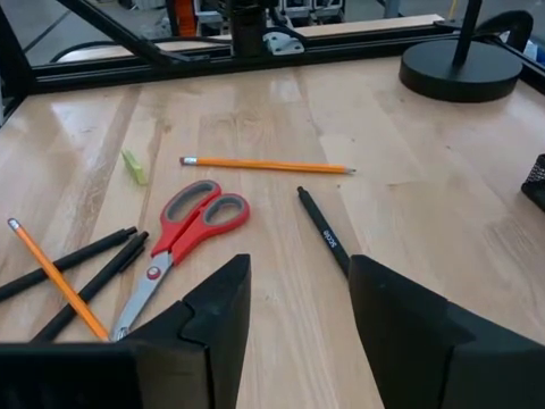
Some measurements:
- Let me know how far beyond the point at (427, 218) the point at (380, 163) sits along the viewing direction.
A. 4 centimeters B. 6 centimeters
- B
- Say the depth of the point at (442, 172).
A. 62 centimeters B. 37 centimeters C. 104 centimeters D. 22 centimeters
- B
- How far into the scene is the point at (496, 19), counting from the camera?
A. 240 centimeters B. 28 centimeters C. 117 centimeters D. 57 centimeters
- D
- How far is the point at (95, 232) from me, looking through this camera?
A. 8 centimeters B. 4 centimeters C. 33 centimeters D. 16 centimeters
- C
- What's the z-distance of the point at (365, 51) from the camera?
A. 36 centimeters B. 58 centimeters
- B
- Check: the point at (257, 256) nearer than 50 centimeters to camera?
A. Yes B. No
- A
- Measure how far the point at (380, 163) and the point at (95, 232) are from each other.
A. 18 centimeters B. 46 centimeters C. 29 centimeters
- C
